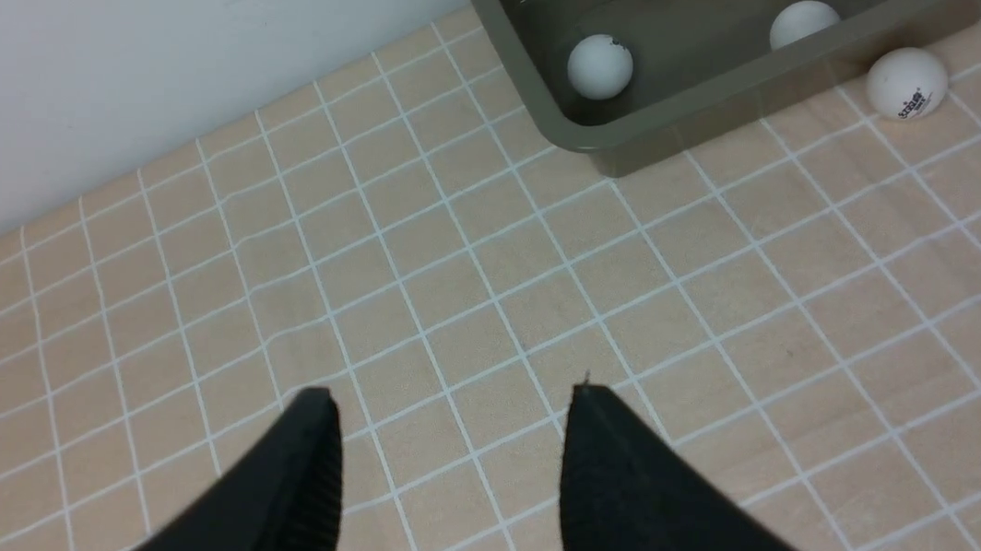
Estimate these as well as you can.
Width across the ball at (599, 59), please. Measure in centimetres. 3.9
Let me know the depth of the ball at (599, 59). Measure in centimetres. 50.7
